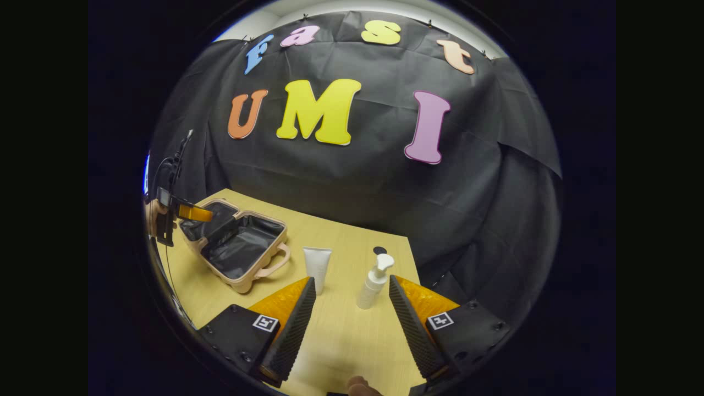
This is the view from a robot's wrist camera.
Looking through the camera, the surface at (476, 201) is about 68.5 cm away.
Of the surface at (359, 122) and the surface at (218, 121), the more distant from the viewpoint is the surface at (218, 121).
The surface at (416, 151) and the surface at (359, 122) sit about 25.4 cm from each other.
Of the surface at (416, 151) and the surface at (220, 148), the one in front from the camera's view is the surface at (416, 151).
The picture puts the surface at (240, 122) at a depth of 71.4 cm.
From the look of it, the surface at (261, 106) is 65.3 cm from the camera.
distance from the surface at (218, 121) to the surface at (220, 148) is roughly 20.7 cm
